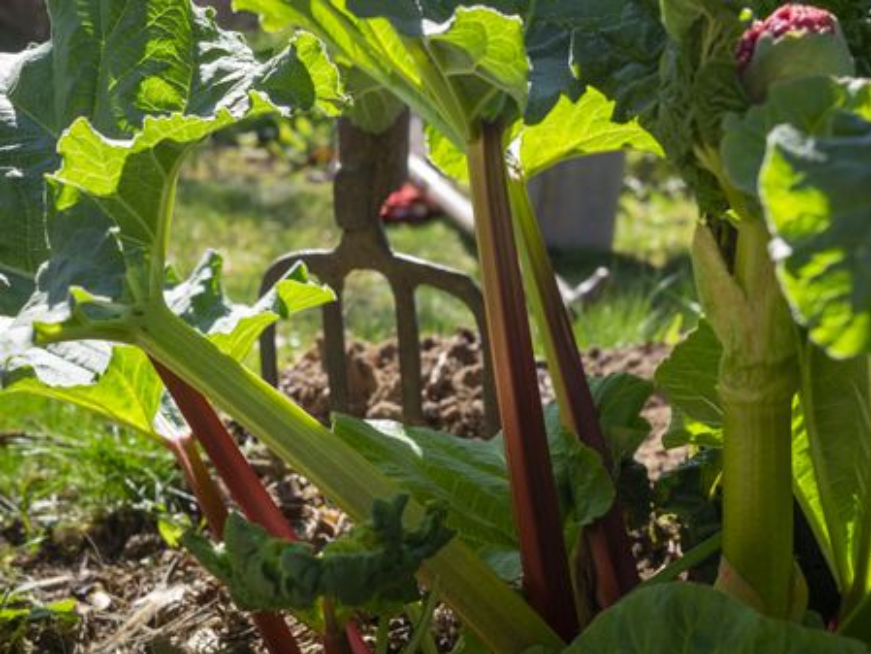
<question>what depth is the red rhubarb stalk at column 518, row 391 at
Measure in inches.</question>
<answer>50.7 in</answer>
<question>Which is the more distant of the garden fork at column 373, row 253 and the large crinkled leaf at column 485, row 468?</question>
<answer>the garden fork</answer>
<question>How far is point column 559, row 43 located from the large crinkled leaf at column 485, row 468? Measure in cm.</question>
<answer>26.0 cm</answer>
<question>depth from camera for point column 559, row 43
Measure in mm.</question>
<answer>1283 mm</answer>
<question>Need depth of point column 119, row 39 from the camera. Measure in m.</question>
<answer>1.329 m</answer>
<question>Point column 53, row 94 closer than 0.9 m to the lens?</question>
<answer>no</answer>
